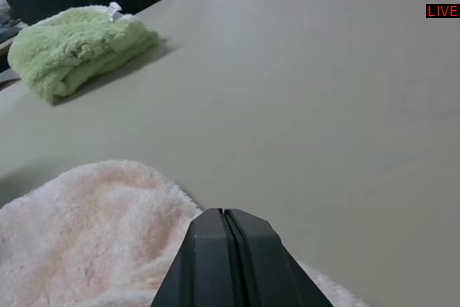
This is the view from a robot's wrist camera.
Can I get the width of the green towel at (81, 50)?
138 mm
